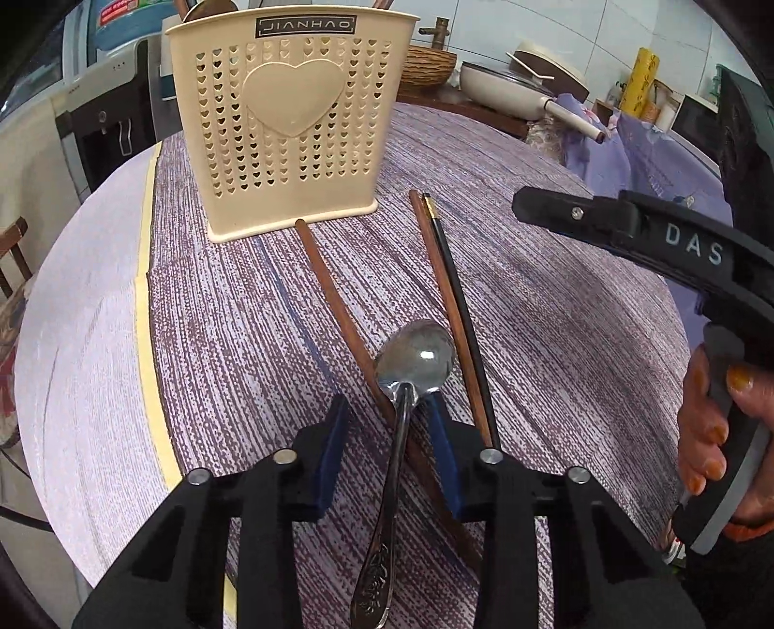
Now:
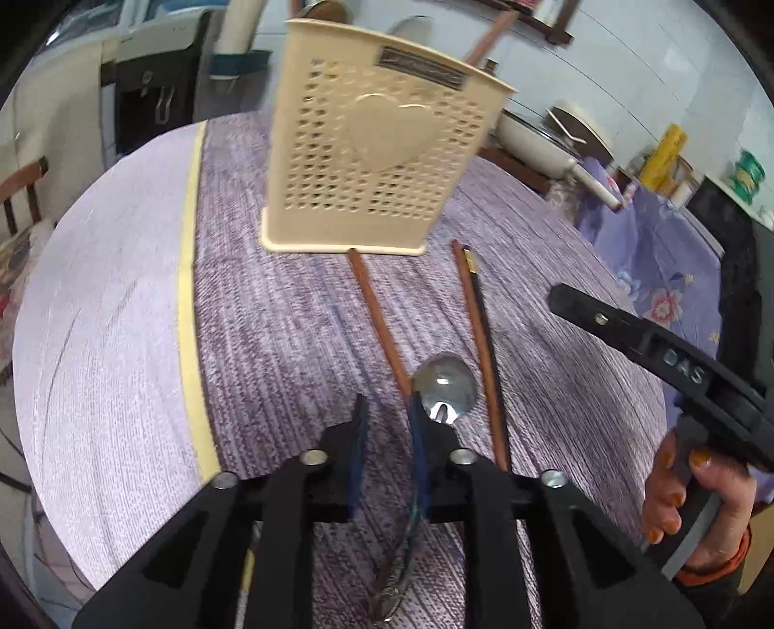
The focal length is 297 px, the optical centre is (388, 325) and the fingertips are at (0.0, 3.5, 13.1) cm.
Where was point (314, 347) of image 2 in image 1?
[257, 324]
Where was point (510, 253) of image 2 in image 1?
[480, 194]
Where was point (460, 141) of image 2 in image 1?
[372, 82]
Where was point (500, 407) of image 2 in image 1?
[475, 356]
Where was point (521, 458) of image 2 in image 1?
[509, 415]
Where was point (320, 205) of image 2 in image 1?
[251, 186]
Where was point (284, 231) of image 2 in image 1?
[223, 219]
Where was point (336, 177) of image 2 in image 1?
[256, 154]
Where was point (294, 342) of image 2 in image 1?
[238, 323]
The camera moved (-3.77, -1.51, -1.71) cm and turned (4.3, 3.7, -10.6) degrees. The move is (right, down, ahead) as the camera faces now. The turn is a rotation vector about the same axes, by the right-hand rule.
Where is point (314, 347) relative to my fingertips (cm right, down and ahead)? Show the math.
Match in image 1: (257, 324)
Lens distortion: too large to triangulate
Estimated depth ≈ 15.9 cm
Right of the camera = (x - centre x) · depth / focal length = (314 - 388) · 15.9 / 297 = -4.0 cm
Down from the camera = (y - centre y) · depth / focal length = (347 - 325) · 15.9 / 297 = 1.2 cm
From the fingertips = (right, down, depth) - fingertips = (-4.0, 1.2, 15.9) - (0.0, 3.5, 13.1) = (-4.0, -2.3, 2.8) cm
Between the fingers? no
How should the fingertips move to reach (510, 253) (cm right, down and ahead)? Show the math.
Match in image 1: (480, 194)
Lens distortion: large, but it has little effect on this depth
With the camera's turn undone = (480, 194) rotated by (-4.3, -3.7, 10.6) degrees = (477, 238)
Disparity in x = 477 - 510 = -33 px
Pixels from centre = 477 - 388 = 89 px
Depth = (focal length · move right - pixels from centre · move ahead) / disparity = (297 · (-3.77) - 89 · (-1.71)) / (-33) = (-1119.69 - (-152.19)) / (-33) = -967.5 / (-33) = 29.3 cm
Right of the camera ≈ 13.1 cm
Down from the camera ≈ -7.6 cm
From the fingertips = (right, down, depth) - fingertips = (13.1, -7.6, 29.3) - (0.0, 3.5, 13.1) = (13.1, -11.1, 16.2) cm
Between the fingers? no
